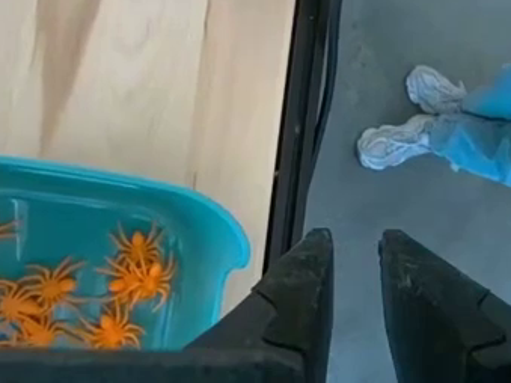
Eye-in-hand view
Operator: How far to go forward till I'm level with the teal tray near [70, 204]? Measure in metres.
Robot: 0.13
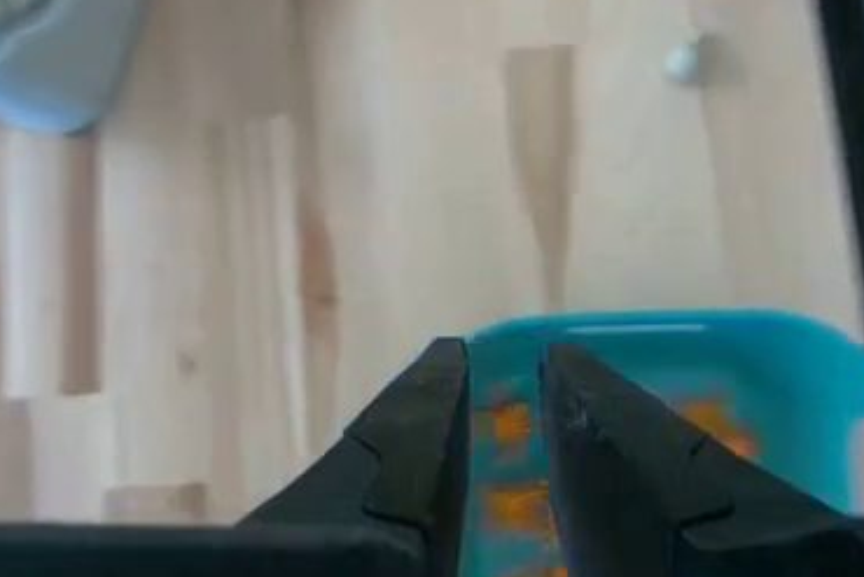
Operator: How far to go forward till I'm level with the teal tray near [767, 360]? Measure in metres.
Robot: 0.14
